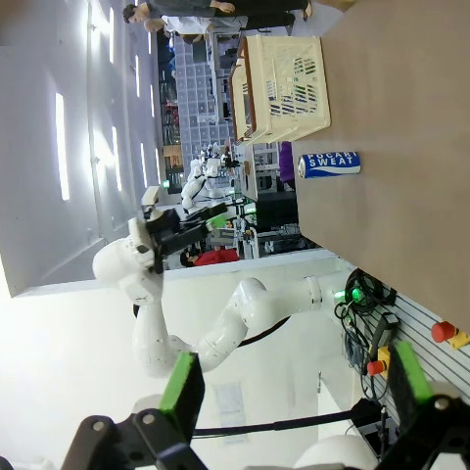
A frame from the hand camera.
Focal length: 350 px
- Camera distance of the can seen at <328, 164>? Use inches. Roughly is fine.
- 28 in
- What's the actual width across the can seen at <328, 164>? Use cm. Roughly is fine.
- 5 cm
